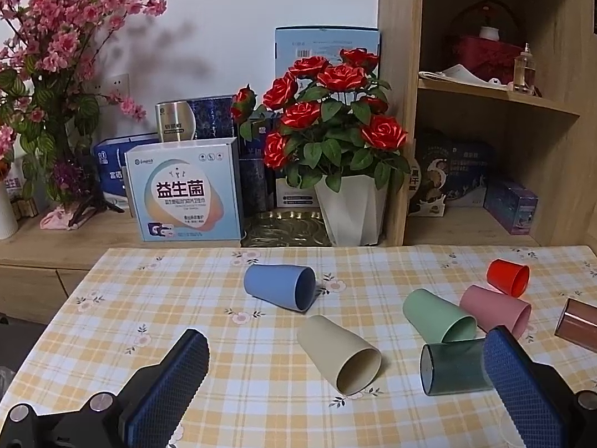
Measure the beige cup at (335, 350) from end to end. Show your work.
True size ≈ 12.2 cm
Endpoints: (303, 320), (371, 383)
Apparent size = √((371 − 303)² + (383 − 320)²) = 93 px
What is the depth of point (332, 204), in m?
0.705
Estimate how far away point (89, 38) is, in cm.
69.4
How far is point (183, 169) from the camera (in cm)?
69.7
